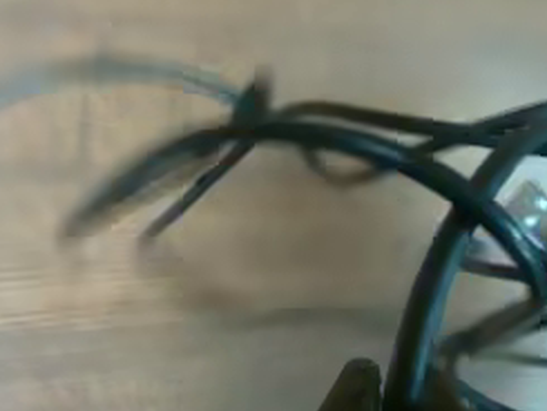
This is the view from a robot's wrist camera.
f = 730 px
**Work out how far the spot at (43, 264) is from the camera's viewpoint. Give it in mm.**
Approximately 268 mm.

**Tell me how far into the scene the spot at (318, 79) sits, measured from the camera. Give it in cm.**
About 30.3 cm.

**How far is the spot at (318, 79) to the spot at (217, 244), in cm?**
Just about 7.9 cm.

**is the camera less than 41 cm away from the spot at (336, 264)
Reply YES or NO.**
YES

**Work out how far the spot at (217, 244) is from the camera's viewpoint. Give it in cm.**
The depth is 29.0 cm.

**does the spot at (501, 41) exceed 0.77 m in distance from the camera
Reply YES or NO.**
NO

